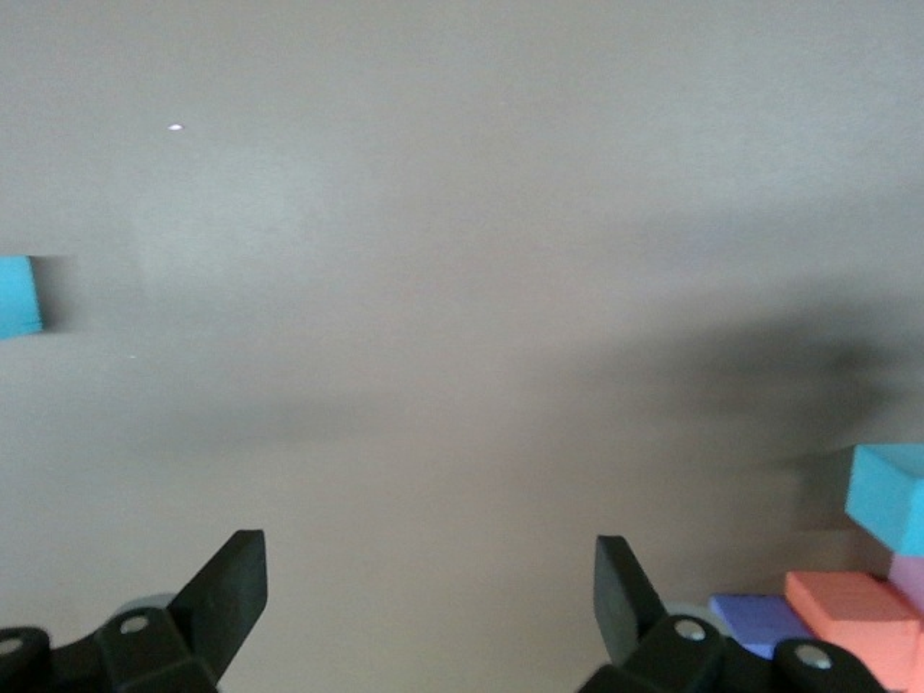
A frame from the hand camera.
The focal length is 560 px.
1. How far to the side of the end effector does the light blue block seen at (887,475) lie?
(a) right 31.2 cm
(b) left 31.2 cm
a
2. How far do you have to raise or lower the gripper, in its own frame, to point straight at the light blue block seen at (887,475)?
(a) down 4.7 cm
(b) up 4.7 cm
a
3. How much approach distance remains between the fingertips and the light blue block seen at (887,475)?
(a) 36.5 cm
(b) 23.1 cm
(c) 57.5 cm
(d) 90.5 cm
b
